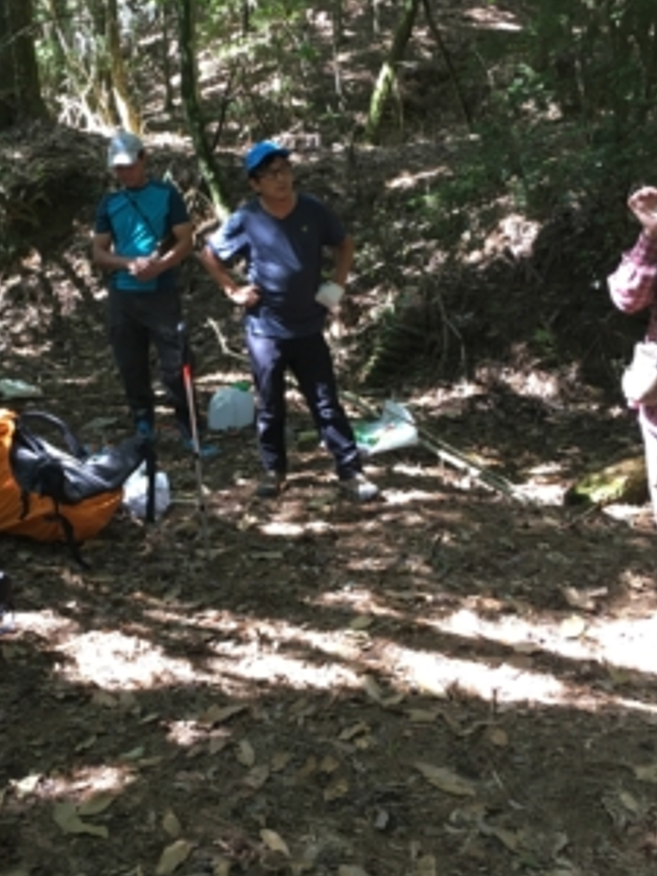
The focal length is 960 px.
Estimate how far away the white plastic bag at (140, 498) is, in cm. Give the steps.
Opposite edges: (141, 464), (141, 520)
Real size ≈ 33.7 cm
Size in the image = 520 - 464 = 56 px
Distance from the camera = focal length · real size / size in the image = 960 · 33.7 / 56 = 577.7 cm
